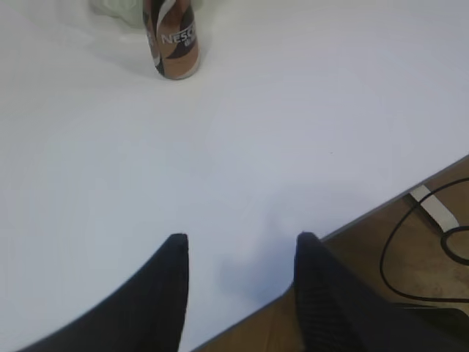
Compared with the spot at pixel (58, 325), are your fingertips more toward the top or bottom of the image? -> top
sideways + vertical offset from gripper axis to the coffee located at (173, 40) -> 74 millimetres to the left, then 56 millimetres up
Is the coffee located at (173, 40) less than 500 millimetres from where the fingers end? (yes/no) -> yes
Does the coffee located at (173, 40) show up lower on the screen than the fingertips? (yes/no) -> no
